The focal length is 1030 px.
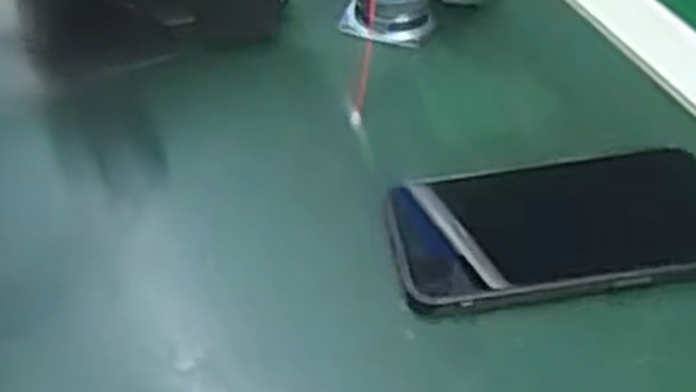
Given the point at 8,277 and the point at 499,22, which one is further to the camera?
the point at 499,22

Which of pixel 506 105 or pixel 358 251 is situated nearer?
pixel 358 251

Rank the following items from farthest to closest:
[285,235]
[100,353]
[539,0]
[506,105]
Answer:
1. [539,0]
2. [506,105]
3. [285,235]
4. [100,353]

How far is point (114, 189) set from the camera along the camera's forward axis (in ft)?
1.692

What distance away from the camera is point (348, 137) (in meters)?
0.529

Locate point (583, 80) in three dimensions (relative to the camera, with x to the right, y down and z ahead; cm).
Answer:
(11.9, -5.9, 54.2)

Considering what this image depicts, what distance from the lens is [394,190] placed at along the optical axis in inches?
19.42

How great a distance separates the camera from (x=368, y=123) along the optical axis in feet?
1.758

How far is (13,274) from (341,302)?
0.521 feet

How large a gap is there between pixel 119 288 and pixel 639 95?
0.887ft

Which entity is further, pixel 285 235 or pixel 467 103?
pixel 467 103

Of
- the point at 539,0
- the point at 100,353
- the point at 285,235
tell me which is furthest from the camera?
the point at 539,0

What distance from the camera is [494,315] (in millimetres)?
449

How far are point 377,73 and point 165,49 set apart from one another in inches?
4.65

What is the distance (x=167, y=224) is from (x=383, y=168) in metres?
0.110

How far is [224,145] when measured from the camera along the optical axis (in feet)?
1.748

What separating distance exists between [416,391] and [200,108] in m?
0.208

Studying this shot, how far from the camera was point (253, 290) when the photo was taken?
46.7 centimetres

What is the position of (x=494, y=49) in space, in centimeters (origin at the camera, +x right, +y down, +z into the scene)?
(7.9, -8.0, 57.3)

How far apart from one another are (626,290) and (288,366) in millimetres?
147

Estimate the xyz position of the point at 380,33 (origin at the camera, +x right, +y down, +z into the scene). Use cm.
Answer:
(1.8, -9.1, 58.1)

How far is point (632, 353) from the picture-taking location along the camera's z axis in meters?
0.428

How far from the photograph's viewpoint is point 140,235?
49.5 cm
